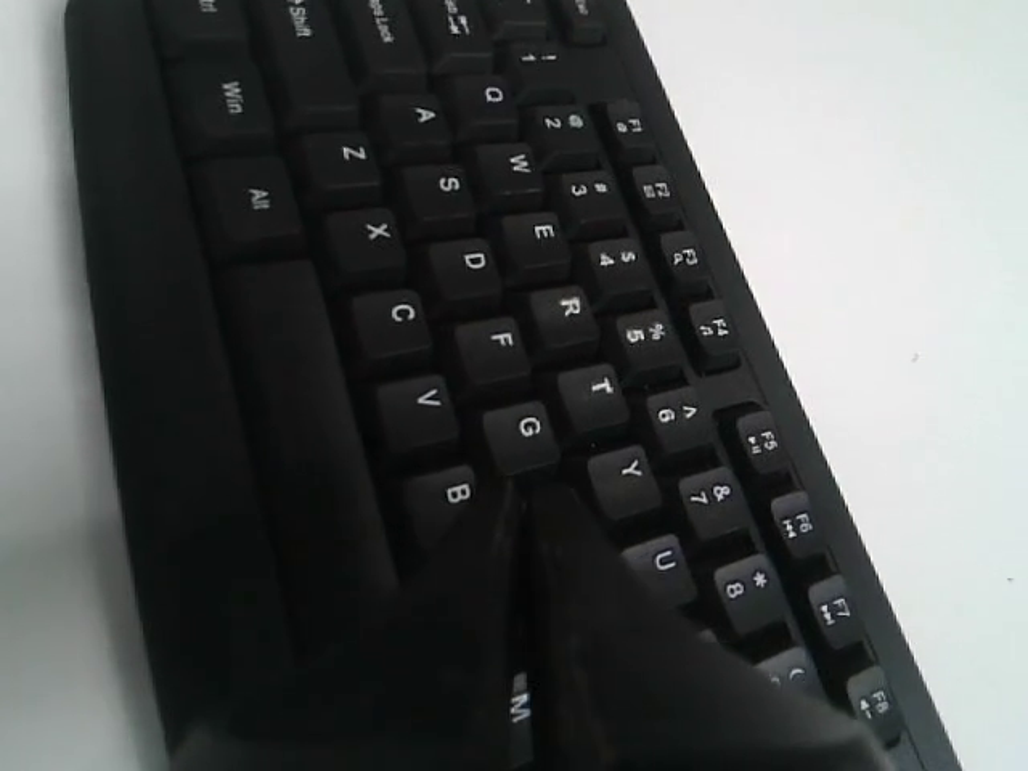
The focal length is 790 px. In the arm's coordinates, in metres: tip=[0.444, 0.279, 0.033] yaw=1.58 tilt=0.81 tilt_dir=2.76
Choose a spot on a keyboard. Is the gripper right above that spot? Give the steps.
Keyboard: at (323, 338)
Going straight down, the gripper lands at: (465, 589)
Gap right in the picture ≈ -0.029 m
Gap up in the picture ≈ 0.044 m
Picture right, in the arm's axes = (cos(yaw), sin(yaw)) = (cos(1.58), sin(1.58)) = (-0.009, 1.000)
Picture up, in the arm's axes = (-sin(yaw), cos(yaw)) = (-1.000, -0.009)
Move = gap right × picture right + gap up × picture up = -0.029 × (-0.009, 1.000) + 0.044 × (-1.000, -0.009) = (-0.044, -0.029) m
Goal = tip + move = (0.444, 0.279) + (-0.044, -0.029) = (0.400, 0.250) m
Length of the move = √((-0.044)² + (-0.029)²) = 0.053 m
Lined up (within 0.02 m)? 0.053 ≥ 0.02, so no
